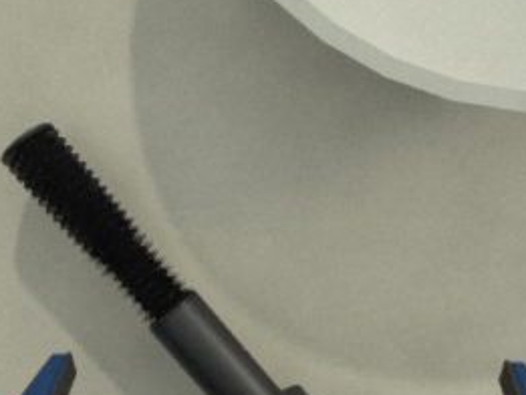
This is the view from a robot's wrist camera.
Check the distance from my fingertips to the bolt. 2.2 cm.
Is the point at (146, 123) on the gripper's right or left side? Left.
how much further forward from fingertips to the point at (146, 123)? 3.2 cm.
